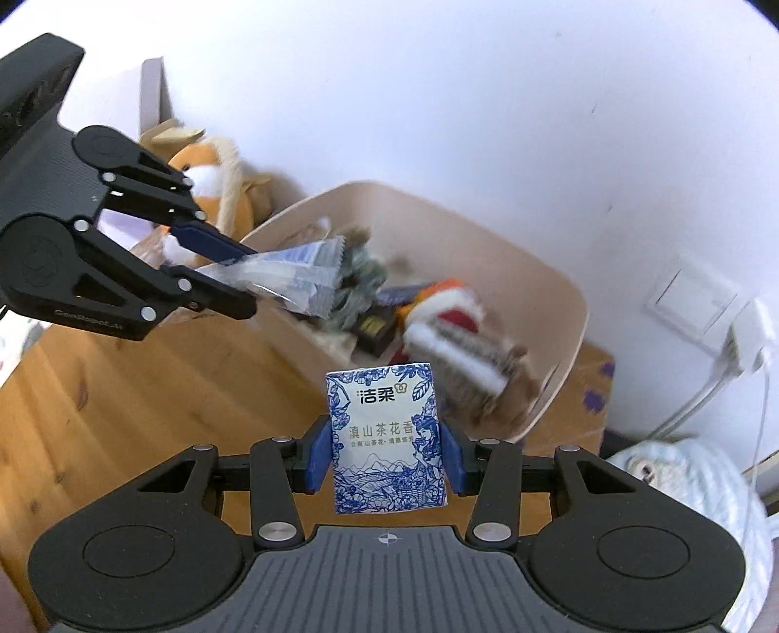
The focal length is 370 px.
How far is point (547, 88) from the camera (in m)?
0.235
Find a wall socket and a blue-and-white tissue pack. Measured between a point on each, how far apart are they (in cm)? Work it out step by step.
Wall socket: pixel (691, 299), depth ~ 27.5 cm
Blue-and-white tissue pack: pixel (386, 435), depth ~ 12.2 cm
Offset in the image plane ~ 32.5 cm
Depth offset = 27.5 - 12.2 = 15.3 cm
Total distance = sqrt(offset in the image plane**2 + depth offset**2) = sqrt(32.5**2 + 15.3**2) = 35.9 cm
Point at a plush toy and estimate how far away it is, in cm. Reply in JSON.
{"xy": [209, 165], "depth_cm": 36.5}
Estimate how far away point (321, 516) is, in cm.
28.9
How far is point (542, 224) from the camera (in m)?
0.336
